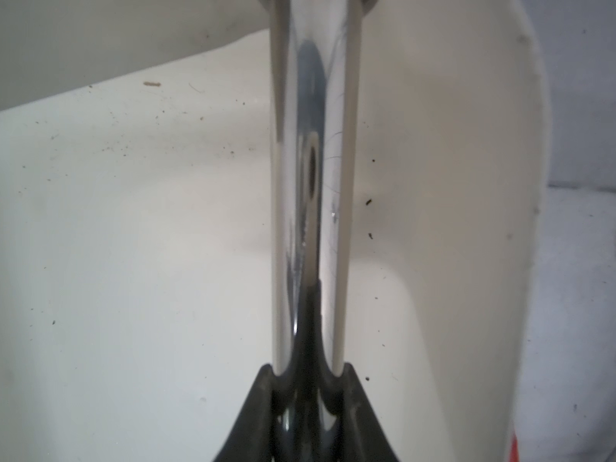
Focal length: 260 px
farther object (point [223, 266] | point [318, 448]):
point [223, 266]
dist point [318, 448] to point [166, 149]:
137 mm
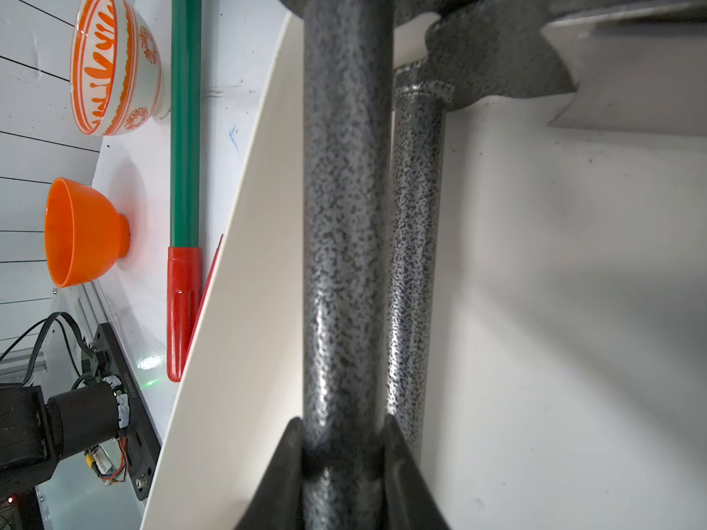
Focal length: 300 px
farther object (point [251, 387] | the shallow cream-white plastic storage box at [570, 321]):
point [251, 387]
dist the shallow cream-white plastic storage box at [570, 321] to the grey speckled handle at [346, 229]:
107 mm
